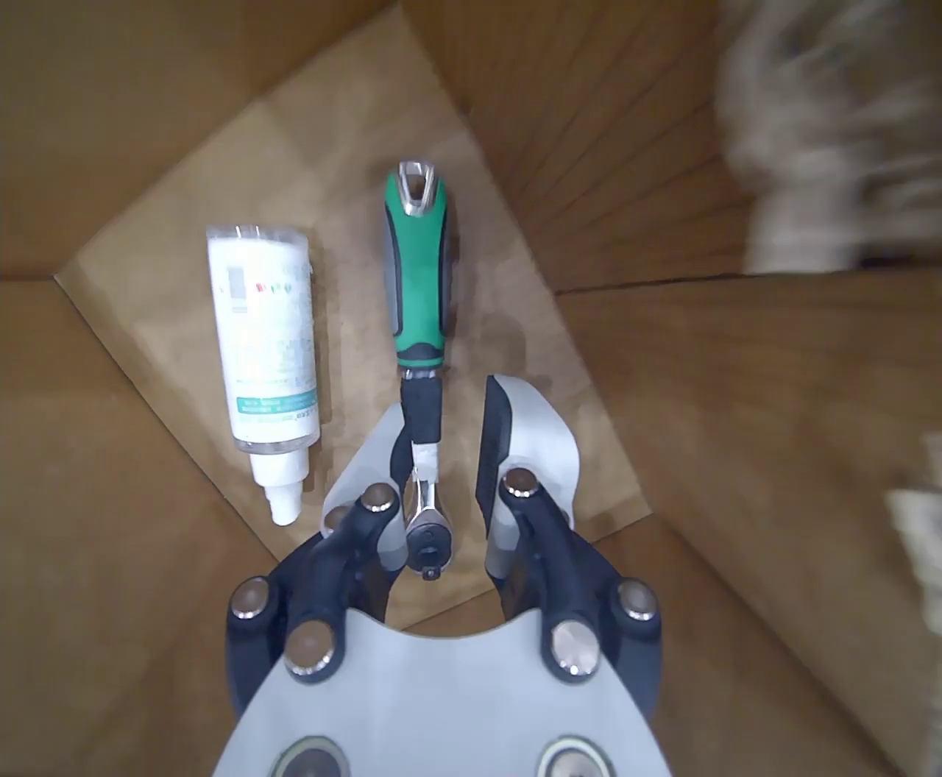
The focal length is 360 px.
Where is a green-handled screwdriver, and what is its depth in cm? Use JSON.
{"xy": [416, 201], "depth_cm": 13.6}
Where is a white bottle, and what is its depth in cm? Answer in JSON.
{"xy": [260, 271], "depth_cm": 13.7}
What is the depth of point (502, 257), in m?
0.175
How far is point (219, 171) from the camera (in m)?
0.158
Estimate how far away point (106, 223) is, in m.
0.155
